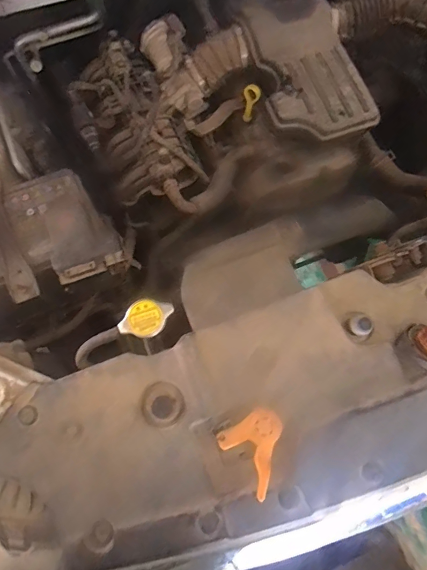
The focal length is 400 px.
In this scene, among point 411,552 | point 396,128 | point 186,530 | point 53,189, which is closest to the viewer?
point 186,530

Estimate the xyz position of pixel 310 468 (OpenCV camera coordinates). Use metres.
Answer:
(0.096, 0.181, 0.397)

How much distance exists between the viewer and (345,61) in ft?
2.042

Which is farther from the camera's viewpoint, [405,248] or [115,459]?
[405,248]

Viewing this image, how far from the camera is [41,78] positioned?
791 millimetres

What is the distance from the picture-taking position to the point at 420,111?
83.3 centimetres

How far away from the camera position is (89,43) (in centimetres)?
77.3

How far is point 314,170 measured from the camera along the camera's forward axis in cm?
67.8

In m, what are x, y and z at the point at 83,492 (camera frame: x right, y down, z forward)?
(-0.128, 0.205, 0.395)

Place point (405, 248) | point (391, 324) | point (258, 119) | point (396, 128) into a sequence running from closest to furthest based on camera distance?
point (391, 324)
point (405, 248)
point (258, 119)
point (396, 128)

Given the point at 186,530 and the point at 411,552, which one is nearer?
the point at 186,530

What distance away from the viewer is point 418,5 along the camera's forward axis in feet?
2.189

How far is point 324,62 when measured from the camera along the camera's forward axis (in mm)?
612

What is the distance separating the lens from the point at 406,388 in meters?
0.415

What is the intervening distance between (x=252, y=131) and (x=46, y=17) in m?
0.388

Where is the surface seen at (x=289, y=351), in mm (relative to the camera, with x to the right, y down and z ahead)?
(82, 71, 431)

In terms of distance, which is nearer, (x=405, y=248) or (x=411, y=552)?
(x=405, y=248)

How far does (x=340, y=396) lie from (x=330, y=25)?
1.903 ft

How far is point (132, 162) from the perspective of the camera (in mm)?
663

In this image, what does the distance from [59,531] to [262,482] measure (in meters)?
0.200

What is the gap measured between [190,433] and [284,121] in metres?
0.459

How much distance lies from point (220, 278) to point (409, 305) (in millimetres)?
220

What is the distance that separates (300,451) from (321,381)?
7.3cm
